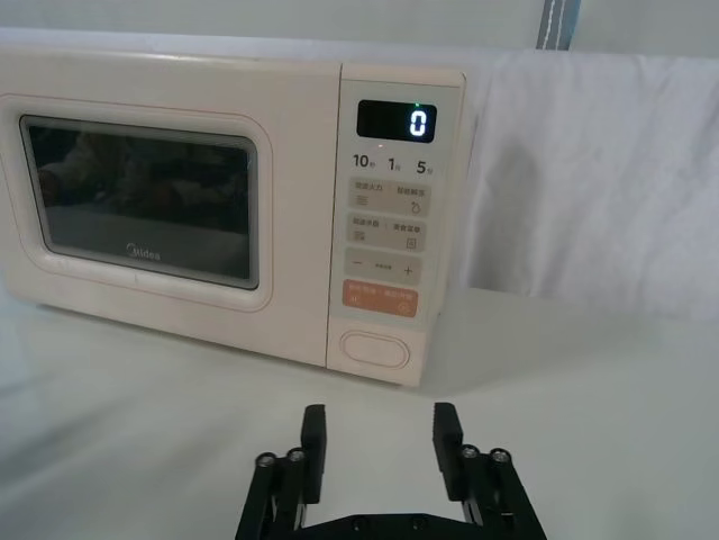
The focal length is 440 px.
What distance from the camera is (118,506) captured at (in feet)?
0.856

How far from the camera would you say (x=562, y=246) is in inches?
24.43

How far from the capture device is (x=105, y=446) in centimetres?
30.1

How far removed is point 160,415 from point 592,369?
0.390m

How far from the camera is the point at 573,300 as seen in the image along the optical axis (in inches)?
25.25

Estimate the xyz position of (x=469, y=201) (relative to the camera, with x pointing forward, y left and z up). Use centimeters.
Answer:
(63.1, -15.8, 10.0)

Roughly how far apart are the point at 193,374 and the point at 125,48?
0.261m

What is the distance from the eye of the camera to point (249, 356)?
0.407 meters

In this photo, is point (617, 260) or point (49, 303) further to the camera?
point (617, 260)

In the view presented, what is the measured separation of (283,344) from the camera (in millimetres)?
380

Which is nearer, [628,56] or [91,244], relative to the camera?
[91,244]

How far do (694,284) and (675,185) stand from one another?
0.140 metres

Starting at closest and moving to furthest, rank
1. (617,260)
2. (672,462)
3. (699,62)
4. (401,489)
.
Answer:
1. (401,489)
2. (672,462)
3. (699,62)
4. (617,260)

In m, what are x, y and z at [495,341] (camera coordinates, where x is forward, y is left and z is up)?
(0.464, -0.144, -0.072)

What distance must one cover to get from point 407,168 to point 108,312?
316 millimetres

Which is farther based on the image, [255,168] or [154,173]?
[154,173]

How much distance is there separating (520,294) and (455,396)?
331 mm

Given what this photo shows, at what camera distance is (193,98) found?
1.051 ft

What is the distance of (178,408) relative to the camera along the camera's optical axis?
1.111 ft

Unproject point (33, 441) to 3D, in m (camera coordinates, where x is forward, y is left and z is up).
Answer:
(0.300, 0.223, -0.116)

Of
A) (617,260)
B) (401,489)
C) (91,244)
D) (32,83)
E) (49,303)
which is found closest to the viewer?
(401,489)

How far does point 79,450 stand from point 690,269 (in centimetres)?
70.6

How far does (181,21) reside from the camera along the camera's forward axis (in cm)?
88.1
